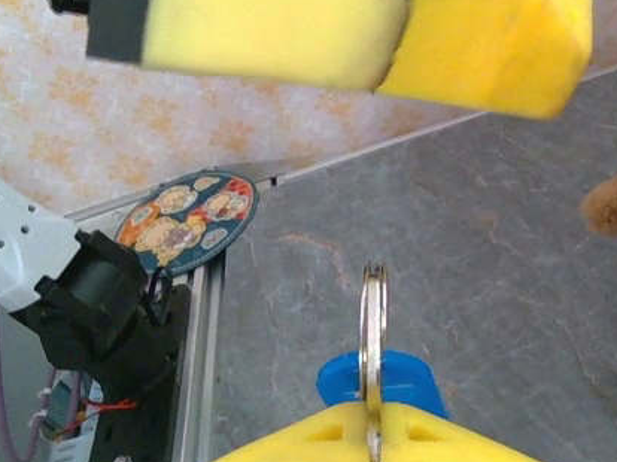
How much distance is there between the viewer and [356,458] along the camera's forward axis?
74 mm

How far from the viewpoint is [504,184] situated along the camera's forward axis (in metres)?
0.562

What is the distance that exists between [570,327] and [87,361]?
0.370 m

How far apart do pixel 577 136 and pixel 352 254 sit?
0.866ft

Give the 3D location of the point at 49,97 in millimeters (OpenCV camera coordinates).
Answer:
(-299, -156, 713)

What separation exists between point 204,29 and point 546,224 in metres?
0.479

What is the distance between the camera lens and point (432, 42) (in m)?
0.134

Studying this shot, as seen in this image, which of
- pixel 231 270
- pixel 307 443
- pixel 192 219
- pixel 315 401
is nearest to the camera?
pixel 307 443

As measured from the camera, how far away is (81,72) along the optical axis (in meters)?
0.695

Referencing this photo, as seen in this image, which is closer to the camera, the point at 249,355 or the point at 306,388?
the point at 306,388

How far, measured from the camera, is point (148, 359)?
510 millimetres

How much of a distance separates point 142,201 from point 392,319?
40.9 centimetres

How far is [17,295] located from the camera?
432 mm

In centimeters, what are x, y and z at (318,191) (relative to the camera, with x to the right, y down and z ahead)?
(1.2, -4.5, 66.6)

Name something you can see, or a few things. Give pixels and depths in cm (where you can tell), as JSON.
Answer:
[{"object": "colourful disc", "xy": [188, 216], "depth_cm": 71.4}, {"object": "metal keyring", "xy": [374, 316]}, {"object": "blue-headed key", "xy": [382, 383]}]

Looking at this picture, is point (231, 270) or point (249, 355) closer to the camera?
point (249, 355)

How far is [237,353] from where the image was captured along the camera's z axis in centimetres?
53.1

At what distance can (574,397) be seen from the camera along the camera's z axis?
1.262 feet
